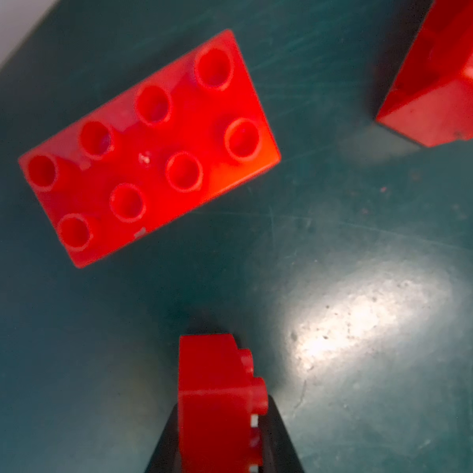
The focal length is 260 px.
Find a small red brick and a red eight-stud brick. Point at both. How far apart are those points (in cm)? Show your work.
Small red brick: at (211, 385), depth ≈ 7.0 cm
Red eight-stud brick: at (150, 147), depth ≈ 7.6 cm
Difference in the image plane ≈ 6.4 cm
Depth difference = 7.6 − 7.0 = 0.6 cm
Straight-line distance = √(difference in the image plane² + depth difference²) = √(6.4² + 0.6²) = 6.4 cm
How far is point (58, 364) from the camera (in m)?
0.103
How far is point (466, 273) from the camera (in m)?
0.090
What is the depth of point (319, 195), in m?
0.087
